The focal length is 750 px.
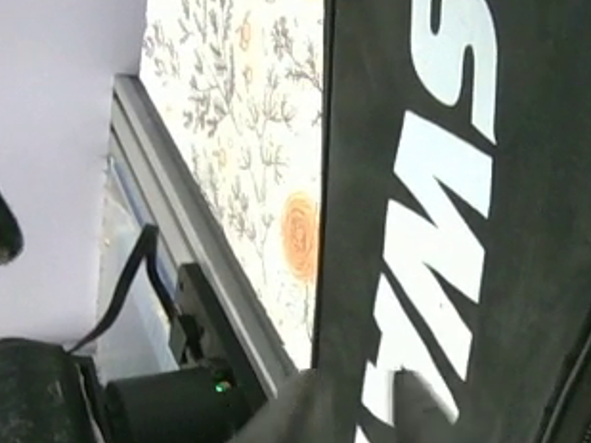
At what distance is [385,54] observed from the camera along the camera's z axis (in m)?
0.25

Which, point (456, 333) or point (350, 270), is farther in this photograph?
point (350, 270)

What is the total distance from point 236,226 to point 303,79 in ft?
0.34

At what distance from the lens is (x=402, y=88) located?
24.1cm

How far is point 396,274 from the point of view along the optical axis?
0.822ft

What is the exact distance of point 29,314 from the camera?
2.324ft

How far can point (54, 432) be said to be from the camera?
0.32m

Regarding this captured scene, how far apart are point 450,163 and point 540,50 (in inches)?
1.98

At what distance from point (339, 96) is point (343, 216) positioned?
43 millimetres

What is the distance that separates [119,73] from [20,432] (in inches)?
13.90

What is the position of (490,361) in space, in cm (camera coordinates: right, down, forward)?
(5.6, 4.0, 20.7)

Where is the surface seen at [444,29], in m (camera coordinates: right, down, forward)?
(0.044, -0.055, 0.220)

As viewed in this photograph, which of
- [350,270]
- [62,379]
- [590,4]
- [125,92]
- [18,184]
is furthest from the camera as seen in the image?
[18,184]

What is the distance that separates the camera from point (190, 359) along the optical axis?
0.44 meters

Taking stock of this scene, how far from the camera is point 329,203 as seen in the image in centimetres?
28.8

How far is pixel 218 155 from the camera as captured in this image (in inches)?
16.28

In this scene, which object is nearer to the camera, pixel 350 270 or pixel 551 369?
pixel 551 369

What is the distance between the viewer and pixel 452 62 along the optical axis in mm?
218

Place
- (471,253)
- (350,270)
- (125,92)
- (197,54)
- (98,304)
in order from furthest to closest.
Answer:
(98,304)
(125,92)
(197,54)
(350,270)
(471,253)

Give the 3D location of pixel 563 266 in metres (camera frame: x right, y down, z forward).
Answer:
(0.067, 0.011, 0.181)

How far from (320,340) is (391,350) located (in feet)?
0.17

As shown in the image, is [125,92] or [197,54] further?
[125,92]

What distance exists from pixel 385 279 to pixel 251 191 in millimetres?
136
